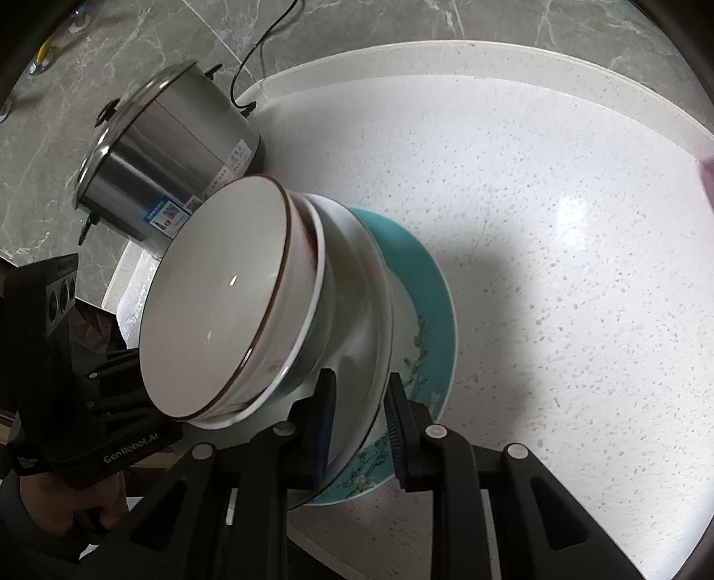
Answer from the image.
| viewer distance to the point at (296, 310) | 4 inches |
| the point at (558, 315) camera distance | 6 inches |
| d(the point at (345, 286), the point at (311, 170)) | 9 inches |
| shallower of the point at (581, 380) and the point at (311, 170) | The point at (581, 380) |
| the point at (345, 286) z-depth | 5 inches |
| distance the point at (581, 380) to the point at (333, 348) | 6 inches |
